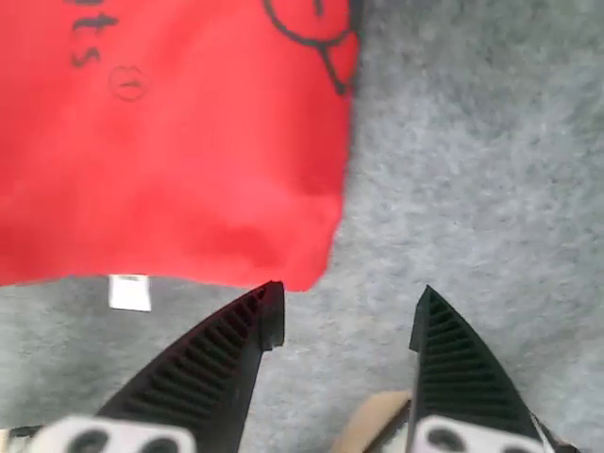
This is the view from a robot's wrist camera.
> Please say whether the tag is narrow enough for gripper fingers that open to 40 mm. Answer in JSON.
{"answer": true}
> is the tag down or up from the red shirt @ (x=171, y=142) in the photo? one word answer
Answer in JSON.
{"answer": "down"}
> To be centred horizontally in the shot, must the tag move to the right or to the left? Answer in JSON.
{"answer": "right"}
